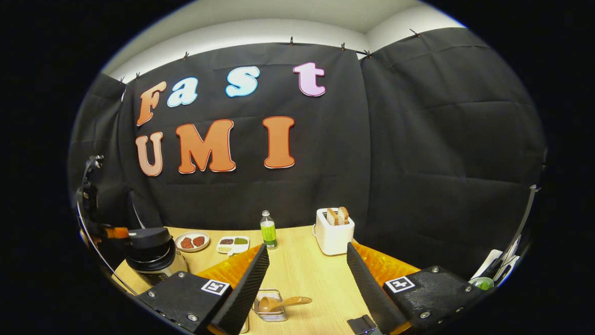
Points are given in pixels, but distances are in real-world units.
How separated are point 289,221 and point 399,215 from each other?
643 millimetres

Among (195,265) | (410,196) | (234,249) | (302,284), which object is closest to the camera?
(302,284)

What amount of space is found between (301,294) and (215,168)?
2.583 ft

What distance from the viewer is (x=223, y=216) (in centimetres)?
85.2

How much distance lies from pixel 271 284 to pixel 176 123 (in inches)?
40.79

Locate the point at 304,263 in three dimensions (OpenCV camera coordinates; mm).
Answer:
(23, 409, 512)

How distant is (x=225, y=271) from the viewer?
0.282 ft

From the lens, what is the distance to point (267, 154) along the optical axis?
86.0 cm

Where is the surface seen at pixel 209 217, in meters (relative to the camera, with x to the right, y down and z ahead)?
(-0.533, 0.334, 0.839)

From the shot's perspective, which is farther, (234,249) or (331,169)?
(331,169)

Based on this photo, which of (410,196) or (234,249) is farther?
(410,196)

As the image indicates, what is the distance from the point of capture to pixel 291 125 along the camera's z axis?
0.864m

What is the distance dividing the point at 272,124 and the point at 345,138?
428 millimetres

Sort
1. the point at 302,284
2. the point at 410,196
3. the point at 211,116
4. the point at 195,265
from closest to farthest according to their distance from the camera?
the point at 302,284 → the point at 195,265 → the point at 410,196 → the point at 211,116

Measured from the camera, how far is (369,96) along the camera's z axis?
92.7cm

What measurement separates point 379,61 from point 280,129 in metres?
0.890

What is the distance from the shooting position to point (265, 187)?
876 millimetres

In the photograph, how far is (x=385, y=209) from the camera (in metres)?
0.843

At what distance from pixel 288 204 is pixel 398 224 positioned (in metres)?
0.655

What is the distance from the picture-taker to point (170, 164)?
767 mm

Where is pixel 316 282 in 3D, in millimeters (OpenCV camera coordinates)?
(56, 416, 398)

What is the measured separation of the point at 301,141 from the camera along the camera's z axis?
34.70 inches

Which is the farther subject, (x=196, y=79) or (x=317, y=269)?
(x=196, y=79)
